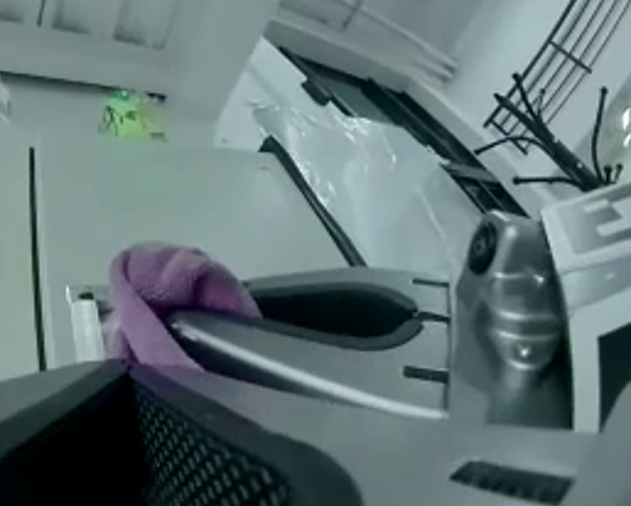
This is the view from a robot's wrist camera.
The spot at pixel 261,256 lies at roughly 31.7 cm from the camera.
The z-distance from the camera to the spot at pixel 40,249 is 18.6 cm.
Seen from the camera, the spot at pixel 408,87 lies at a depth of 572.1 cm.
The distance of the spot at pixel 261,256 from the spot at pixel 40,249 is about 17.8 cm.
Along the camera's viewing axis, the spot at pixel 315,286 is 16.3 cm out.
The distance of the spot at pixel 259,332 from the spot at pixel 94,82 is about 122.6 cm.
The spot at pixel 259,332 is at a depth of 13.2 cm.
